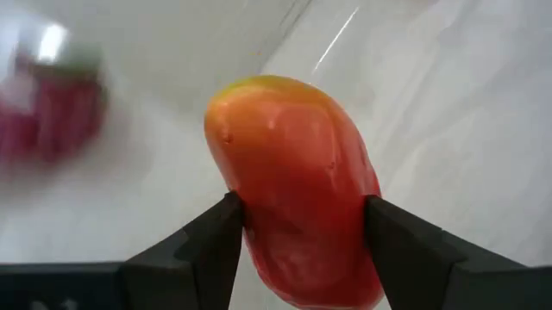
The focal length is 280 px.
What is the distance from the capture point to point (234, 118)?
0.094 metres

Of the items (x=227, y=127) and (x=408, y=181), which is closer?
(x=227, y=127)

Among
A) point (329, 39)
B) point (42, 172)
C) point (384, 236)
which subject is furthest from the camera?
point (329, 39)

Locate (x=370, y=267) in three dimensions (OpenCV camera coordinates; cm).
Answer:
(3.5, 4.2, 10.5)

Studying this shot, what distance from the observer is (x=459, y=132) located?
0.278m

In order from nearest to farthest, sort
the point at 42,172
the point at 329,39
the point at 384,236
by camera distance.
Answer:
the point at 384,236 < the point at 42,172 < the point at 329,39

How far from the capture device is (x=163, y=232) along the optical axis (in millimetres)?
237

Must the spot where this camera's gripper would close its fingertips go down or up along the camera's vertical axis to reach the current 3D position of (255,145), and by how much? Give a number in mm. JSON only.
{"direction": "up", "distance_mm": 23}

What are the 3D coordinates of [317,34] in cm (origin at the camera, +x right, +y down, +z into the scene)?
(4.2, -13.1, 29.6)

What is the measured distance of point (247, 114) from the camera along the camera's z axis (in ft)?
0.307

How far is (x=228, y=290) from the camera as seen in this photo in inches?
3.34

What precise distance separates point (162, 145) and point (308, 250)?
0.199m

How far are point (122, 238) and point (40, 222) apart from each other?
0.229 feet

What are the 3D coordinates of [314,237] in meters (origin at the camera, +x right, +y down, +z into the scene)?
(0.013, 0.028, 0.099)

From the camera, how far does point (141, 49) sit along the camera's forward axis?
0.911 feet

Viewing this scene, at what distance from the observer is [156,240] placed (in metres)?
0.235

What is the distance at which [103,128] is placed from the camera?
10.05 inches

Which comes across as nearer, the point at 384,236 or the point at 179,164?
the point at 384,236

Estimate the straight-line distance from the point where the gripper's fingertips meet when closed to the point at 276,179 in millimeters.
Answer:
22

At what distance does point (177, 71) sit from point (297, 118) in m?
0.221

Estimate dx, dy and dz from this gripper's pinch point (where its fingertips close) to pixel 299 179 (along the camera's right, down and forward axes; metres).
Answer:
(-0.003, -0.012, -0.016)

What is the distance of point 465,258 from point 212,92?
0.250 m

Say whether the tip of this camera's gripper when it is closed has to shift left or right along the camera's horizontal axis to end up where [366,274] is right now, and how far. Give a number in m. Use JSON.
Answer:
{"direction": "right", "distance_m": 0.023}

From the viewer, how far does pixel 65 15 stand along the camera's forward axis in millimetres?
281

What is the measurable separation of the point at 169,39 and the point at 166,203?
166 millimetres

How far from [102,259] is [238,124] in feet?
0.695

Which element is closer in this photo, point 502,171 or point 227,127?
point 227,127
